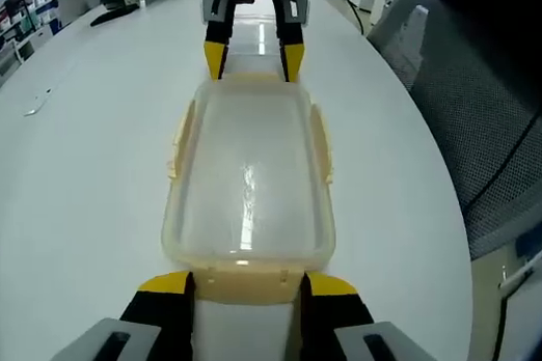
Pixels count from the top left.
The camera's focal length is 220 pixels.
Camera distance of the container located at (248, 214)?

14.2 cm

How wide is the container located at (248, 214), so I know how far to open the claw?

11.2 cm

